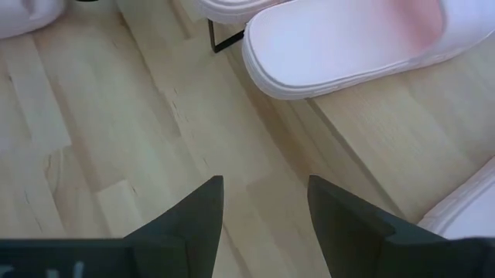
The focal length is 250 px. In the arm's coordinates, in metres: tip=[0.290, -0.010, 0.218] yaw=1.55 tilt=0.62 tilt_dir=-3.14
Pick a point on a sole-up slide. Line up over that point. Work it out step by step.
Sole-up slide: pixel (326, 45)
Going straight down, the gripper lands at: (259, 199)
Gap right in the image ≈ 0.049 m
Gap up in the image ≈ 0.110 m
Image right, in the arm's axes = (cos(yaw), sin(yaw)) = (cos(1.55), sin(1.55)) = (0.021, 1.000)
Image up, in the arm's axes = (-sin(yaw), cos(yaw)) = (-1.000, 0.021)
Move = gap right · image right + gap up · image up = 0.049 · (0.021, 1.000) + 0.110 · (-1.000, 0.021) = (-0.109, 0.051) m
Goal = tip + move = (0.290, -0.010) + (-0.109, 0.051) = (0.181, 0.041) m
Length of the move = √((-0.109)² + 0.051²) = 0.120 m
Lined up before moving (within 0.02 m)? 0.120 ≥ 0.02, so no
